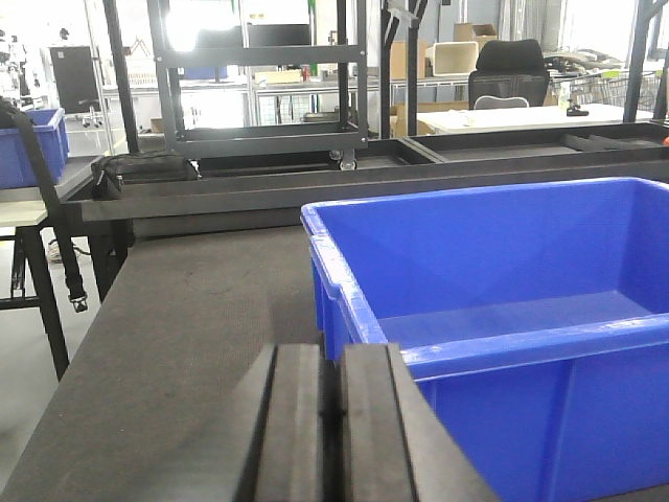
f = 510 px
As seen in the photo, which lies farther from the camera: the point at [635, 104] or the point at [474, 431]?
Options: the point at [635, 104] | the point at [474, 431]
the point at [635, 104]
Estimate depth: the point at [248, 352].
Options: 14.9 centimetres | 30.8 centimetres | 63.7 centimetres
63.7 centimetres
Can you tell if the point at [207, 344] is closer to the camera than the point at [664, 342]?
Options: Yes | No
No
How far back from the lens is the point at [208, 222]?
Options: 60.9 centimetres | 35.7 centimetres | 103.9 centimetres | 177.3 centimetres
103.9 centimetres
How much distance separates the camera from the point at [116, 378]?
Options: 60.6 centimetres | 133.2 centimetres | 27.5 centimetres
60.6 centimetres
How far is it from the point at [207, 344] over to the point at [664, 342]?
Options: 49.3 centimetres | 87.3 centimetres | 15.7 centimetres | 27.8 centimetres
49.3 centimetres
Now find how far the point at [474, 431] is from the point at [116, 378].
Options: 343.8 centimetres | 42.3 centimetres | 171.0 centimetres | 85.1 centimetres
42.3 centimetres
